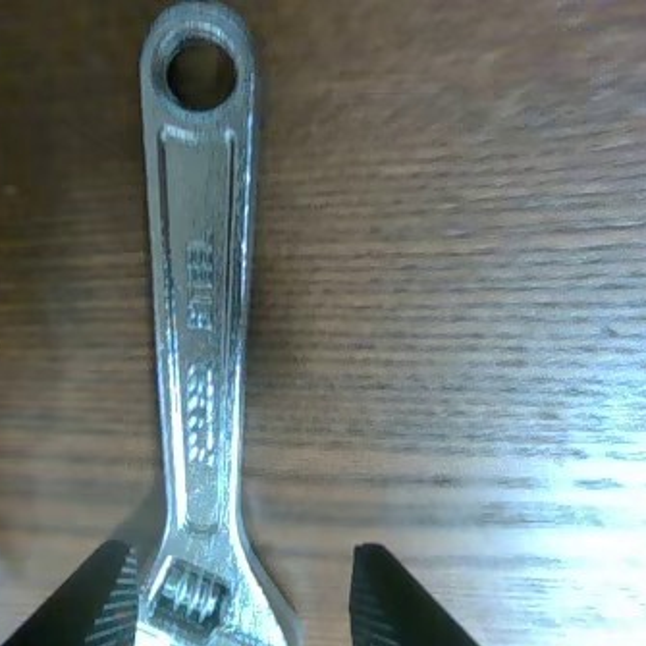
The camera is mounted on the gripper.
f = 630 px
Hooking the wrench at x=218, y=623 and towing it leftward across the picture would take it which way, away from the centre or toward the centre?
Answer: Away from the centre.
Starting from the middle of the photo, should the arm slide right or left to touch the wrench at x=218, y=623?
Answer: Left.
